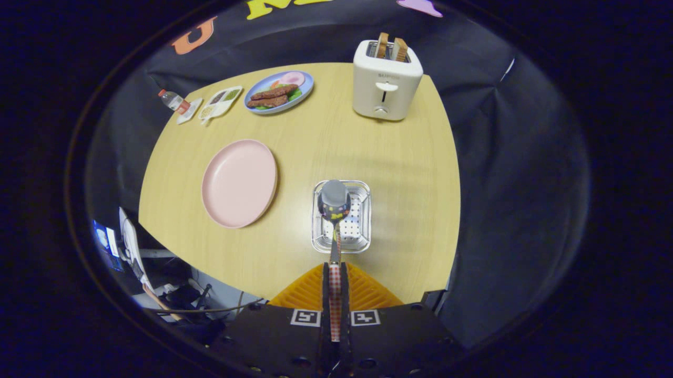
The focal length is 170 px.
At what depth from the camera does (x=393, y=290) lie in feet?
0.893

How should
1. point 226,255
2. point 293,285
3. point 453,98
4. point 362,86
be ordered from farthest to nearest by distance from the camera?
point 453,98 > point 226,255 > point 362,86 > point 293,285

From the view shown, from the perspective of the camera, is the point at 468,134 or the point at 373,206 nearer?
the point at 373,206

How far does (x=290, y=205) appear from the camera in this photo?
324 millimetres

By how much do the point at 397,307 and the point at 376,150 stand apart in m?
0.328

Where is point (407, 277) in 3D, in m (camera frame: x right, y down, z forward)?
(0.132, 0.195, 0.277)

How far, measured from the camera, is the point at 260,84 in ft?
1.222

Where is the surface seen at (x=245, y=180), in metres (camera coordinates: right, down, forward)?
(-0.209, -0.030, 0.330)

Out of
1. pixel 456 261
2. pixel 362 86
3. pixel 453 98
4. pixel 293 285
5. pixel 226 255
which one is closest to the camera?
pixel 293 285

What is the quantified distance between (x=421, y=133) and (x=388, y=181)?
6.67 inches

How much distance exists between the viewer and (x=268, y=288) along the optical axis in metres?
0.286

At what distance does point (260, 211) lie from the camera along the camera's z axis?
298mm

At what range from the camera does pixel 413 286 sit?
0.889 feet

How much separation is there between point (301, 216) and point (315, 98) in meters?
0.346

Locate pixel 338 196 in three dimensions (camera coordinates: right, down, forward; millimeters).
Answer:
(-3, 5, 184)

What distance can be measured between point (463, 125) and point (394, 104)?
24.76 inches

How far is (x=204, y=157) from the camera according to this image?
350 millimetres

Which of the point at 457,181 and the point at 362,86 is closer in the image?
the point at 362,86

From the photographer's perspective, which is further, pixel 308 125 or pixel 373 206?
pixel 308 125

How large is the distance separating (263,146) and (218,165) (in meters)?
0.137

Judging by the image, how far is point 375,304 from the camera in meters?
0.077

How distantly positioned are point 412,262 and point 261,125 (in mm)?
499

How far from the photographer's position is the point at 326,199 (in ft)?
0.606
